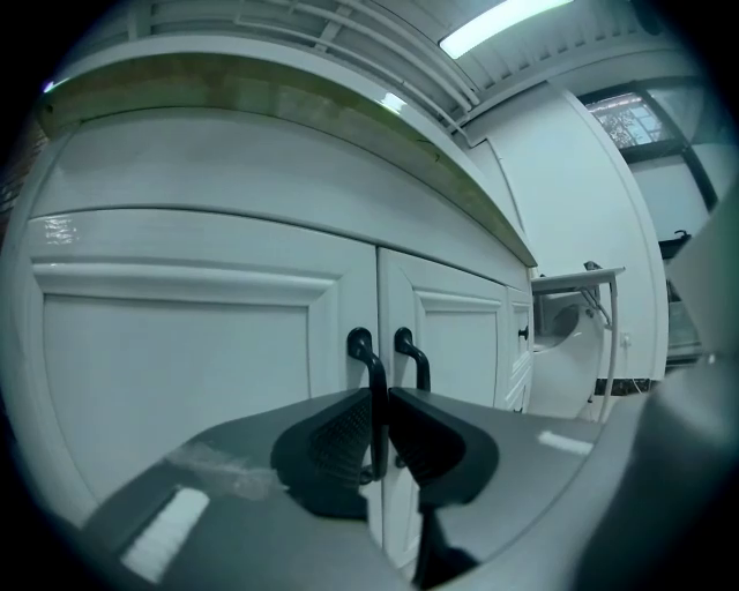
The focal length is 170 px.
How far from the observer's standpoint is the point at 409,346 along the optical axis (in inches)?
4.93

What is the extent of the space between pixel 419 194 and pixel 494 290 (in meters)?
0.192

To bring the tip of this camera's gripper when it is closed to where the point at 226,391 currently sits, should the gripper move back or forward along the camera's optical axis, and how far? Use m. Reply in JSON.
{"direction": "back", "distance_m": 0.027}

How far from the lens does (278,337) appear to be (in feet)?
0.331

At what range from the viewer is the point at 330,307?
0.370 ft

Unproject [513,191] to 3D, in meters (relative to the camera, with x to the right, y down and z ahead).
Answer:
(1.175, -0.898, 1.085)

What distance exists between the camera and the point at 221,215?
0.065 metres

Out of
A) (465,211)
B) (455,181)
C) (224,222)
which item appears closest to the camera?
(224,222)

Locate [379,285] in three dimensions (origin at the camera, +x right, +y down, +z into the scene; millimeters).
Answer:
(5, -8, 119)

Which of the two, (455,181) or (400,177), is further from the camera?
(455,181)

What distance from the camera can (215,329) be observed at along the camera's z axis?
86mm

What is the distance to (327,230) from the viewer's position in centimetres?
9.9

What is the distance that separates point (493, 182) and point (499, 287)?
1662mm

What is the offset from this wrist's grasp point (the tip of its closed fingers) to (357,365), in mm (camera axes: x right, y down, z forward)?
(-18, -7, 4)

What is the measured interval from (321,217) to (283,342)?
80 mm

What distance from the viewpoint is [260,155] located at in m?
0.073

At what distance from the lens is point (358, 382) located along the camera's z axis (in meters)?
0.112

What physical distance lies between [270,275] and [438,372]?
16.1 cm

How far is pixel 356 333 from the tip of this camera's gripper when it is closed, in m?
0.036

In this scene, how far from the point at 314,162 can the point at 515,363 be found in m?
0.498

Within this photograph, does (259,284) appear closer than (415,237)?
Yes

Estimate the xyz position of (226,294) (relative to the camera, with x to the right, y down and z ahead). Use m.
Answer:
(-0.079, -0.002, 0.079)

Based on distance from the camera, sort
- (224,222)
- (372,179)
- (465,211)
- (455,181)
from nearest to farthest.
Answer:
(224,222)
(372,179)
(455,181)
(465,211)

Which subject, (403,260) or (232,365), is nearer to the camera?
(232,365)

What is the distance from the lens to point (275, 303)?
0.325ft

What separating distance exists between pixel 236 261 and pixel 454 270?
0.594ft

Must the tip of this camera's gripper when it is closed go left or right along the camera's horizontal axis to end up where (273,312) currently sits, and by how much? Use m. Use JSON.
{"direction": "left", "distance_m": 0.070}
